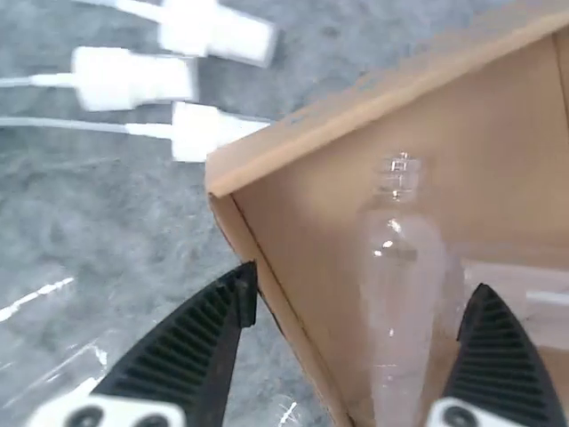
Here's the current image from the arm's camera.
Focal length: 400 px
(1) Which is further into the scene, point (458, 380) or point (474, 179)?
Solution: point (474, 179)
(2) Distance of point (150, 234) from camera < 260 millimeters? True or false?
Solution: true
(3) Point (474, 179) to point (484, 376), how far?
Solution: 133 millimeters
